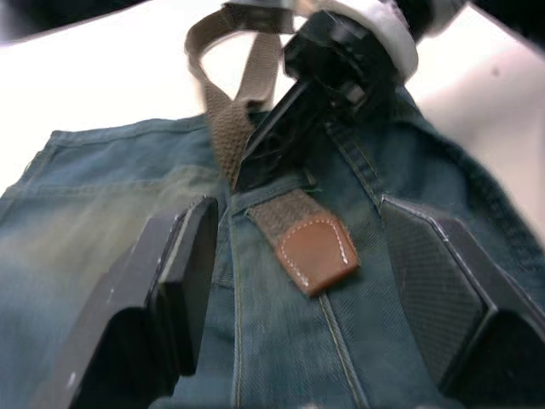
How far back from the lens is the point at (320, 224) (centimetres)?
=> 16.6 centimetres
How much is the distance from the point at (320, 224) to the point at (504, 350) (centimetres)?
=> 11.1 centimetres
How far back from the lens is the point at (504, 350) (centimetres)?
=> 5.6 centimetres
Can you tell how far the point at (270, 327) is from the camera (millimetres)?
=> 135 millimetres
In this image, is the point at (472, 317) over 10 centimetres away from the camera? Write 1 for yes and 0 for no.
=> 0
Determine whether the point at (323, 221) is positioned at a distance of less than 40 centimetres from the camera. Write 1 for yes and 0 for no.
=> 1
